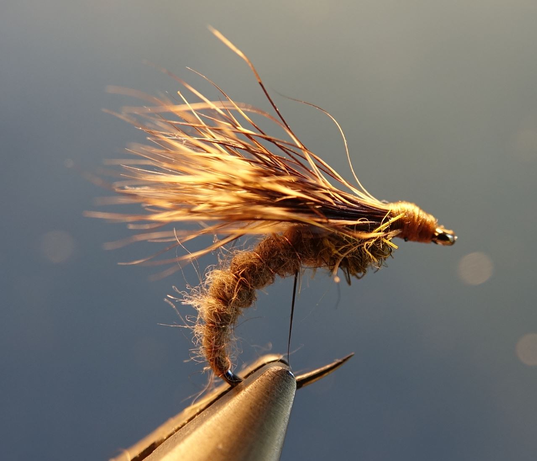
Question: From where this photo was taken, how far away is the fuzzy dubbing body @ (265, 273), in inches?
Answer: 1.1

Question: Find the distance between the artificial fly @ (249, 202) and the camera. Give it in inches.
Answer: 1.0

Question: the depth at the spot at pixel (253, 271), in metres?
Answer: 0.027

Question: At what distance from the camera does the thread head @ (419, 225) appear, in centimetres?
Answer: 2.8

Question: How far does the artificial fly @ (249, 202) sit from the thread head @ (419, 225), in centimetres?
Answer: 0.9

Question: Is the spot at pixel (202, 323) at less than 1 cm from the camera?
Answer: no

